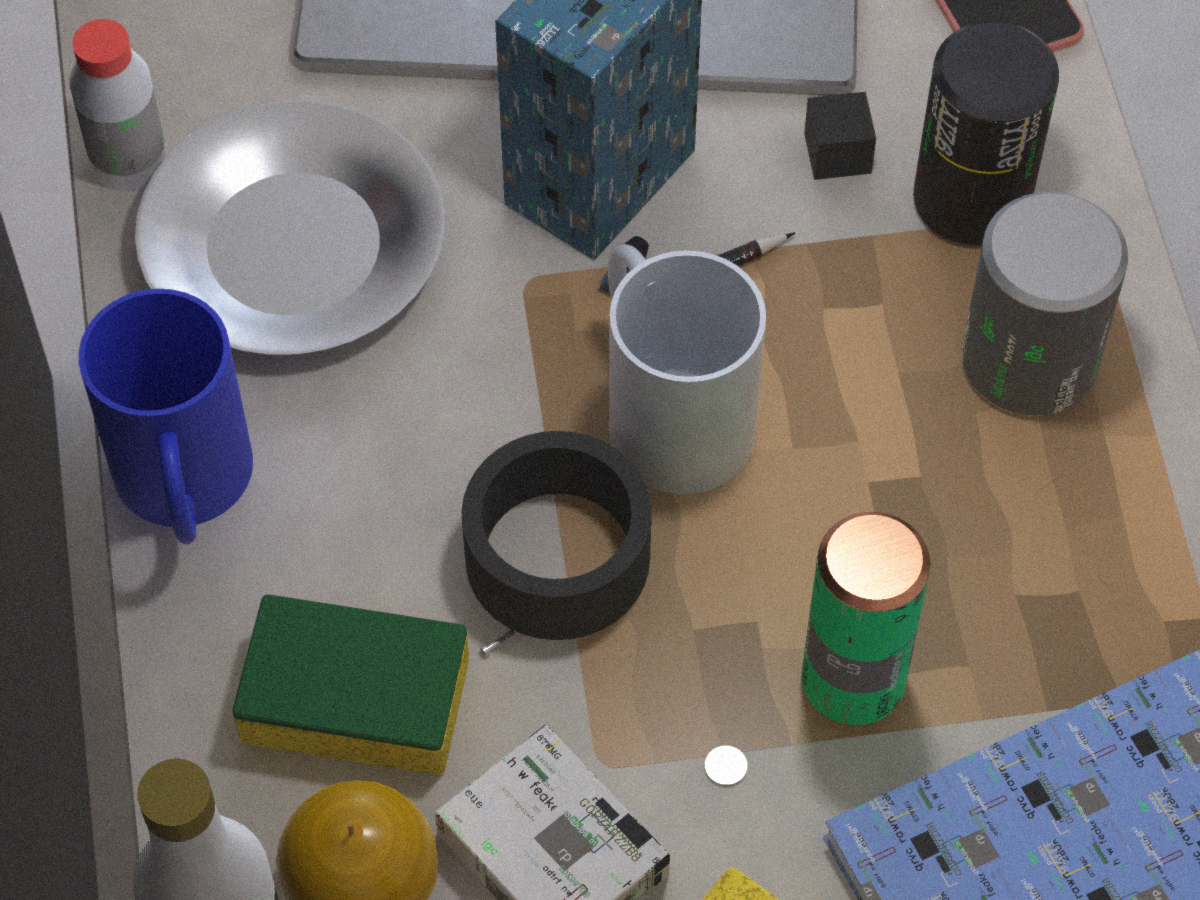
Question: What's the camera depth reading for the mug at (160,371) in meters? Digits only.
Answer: 1.51

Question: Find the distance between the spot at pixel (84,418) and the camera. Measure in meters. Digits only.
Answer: 2.52

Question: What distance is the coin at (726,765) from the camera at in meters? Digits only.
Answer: 1.43

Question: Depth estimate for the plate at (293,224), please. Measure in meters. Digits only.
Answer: 1.60

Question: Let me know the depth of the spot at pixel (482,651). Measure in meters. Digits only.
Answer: 1.47

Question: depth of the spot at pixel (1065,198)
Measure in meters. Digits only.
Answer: 1.48

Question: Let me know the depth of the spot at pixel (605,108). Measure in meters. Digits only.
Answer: 1.48

